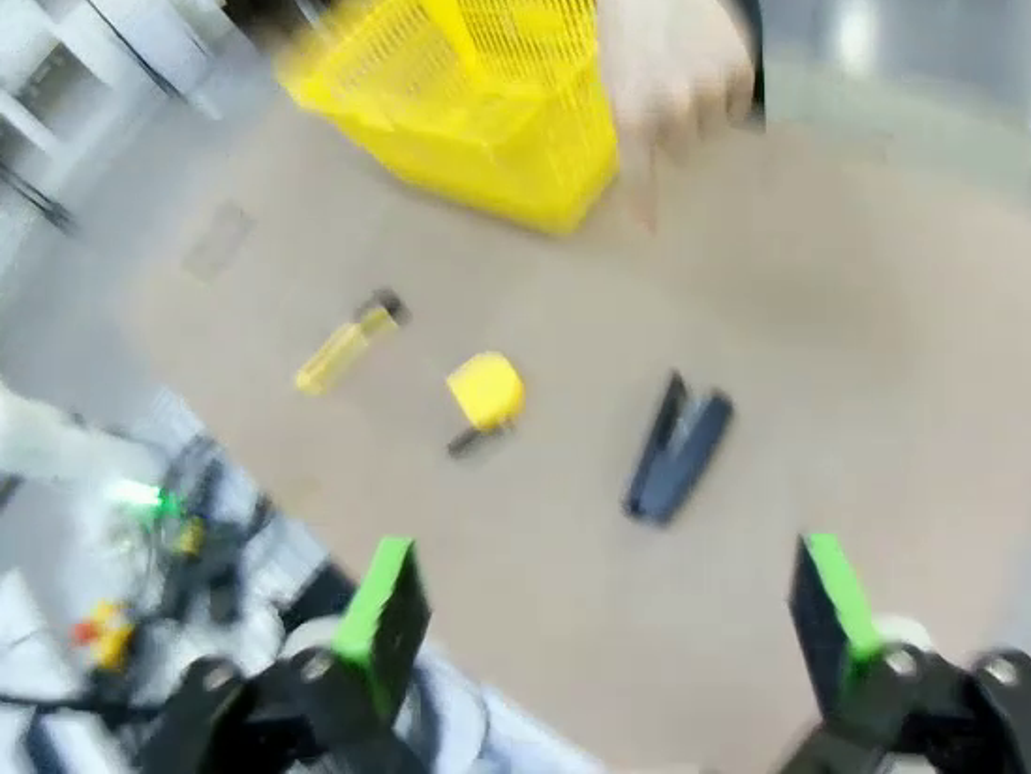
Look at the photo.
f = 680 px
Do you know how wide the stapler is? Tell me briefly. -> About 4.9 cm, judging by the image.
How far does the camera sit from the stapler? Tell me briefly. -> 51.3 cm from the camera.
